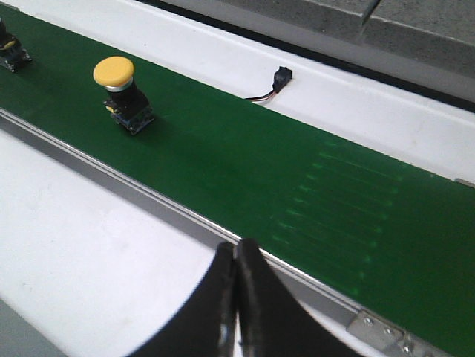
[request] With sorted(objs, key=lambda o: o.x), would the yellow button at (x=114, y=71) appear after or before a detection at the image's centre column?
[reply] before
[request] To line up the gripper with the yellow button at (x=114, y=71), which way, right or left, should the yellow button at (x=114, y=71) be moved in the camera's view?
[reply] right
